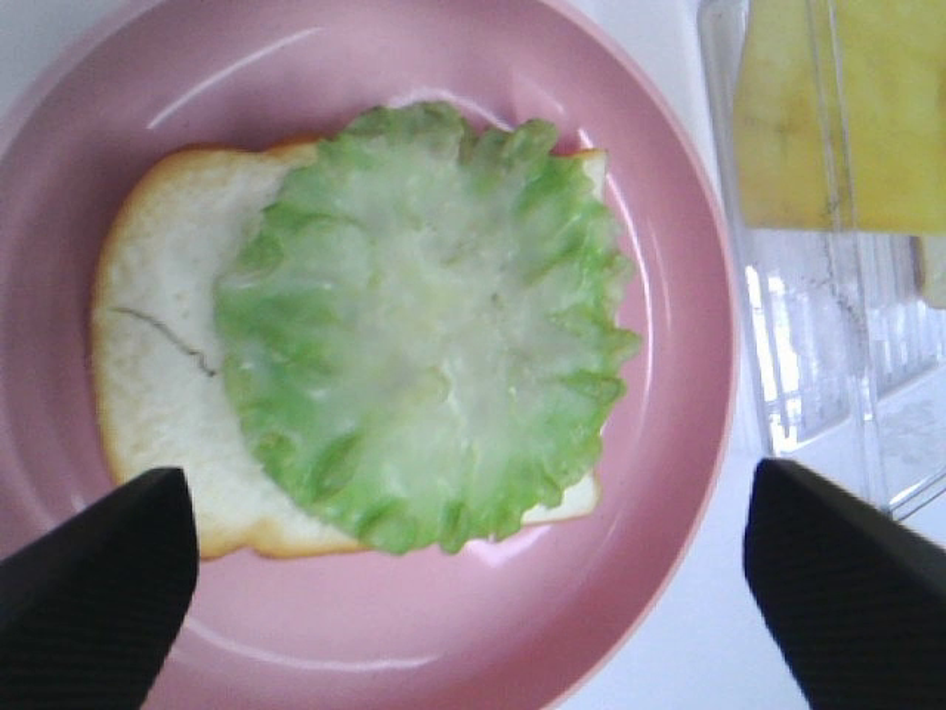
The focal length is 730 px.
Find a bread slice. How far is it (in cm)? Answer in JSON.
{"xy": [188, 215], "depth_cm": 15.5}
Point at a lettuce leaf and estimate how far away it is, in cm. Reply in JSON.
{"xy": [424, 346], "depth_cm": 17.9}
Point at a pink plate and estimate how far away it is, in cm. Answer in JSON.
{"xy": [494, 624], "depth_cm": 22.6}
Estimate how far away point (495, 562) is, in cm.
22.7
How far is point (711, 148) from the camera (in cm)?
25.9
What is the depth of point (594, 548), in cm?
23.8
